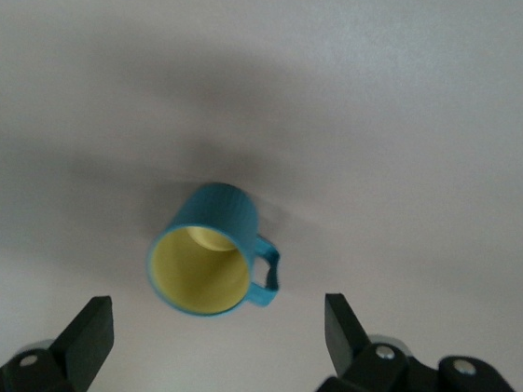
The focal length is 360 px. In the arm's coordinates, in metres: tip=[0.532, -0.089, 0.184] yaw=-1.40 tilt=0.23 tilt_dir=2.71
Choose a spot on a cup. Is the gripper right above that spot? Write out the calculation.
Cup: pixel (201, 257)
Spot straight below the gripper: (255, 174)
Offset right in the picture: about -0.051 m
Offset up in the picture: about -0.082 m
Picture right, in the arm's axes = (cos(yaw), sin(yaw)) = (cos(-1.40), sin(-1.40)) = (0.170, -0.985)
Picture up, in the arm's axes = (-sin(yaw), cos(yaw)) = (0.985, 0.170)
Move = offset right * picture right + offset up * picture up = -0.051 * (0.170, -0.985) + (-0.082) * (0.985, 0.170) = (-0.089, 0.036) m
Goal = tip + move = (0.532, -0.089) + (-0.089, 0.036) = (0.443, -0.053) m
Distance to move = sqrt((-0.089)^2 + 0.036^2) = 0.096 m
Lined up (within 0.02 m)? 0.096 >= 0.02, so no
